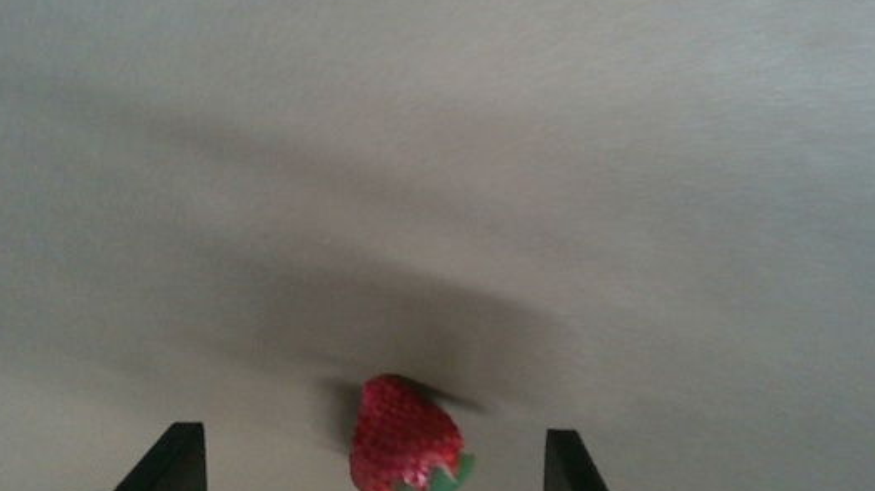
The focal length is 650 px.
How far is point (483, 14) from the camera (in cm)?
15.4
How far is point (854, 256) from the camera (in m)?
0.161
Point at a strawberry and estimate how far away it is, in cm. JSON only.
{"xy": [408, 461], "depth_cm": 16.8}
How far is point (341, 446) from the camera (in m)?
0.193
